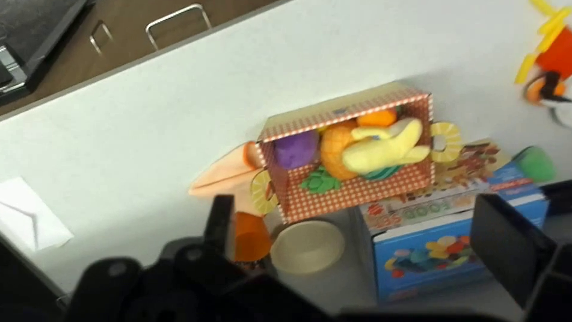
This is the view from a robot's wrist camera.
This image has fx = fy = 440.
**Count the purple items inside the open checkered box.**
There is one purple item in the checkered box.

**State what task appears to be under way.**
Toy food seems to be getting sorted or packed into an open box.

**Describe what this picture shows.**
A gripper's view of a white surface with a checkered box of toy fruits and vegetables, a blue printed box, a pale round bowl or cup, and other colorful toys scattered around.

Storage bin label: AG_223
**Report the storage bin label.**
The storage bin label is AG_223.

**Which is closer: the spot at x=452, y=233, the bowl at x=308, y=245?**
spot at x=452, y=233

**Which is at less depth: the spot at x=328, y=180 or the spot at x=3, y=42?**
spot at x=328, y=180

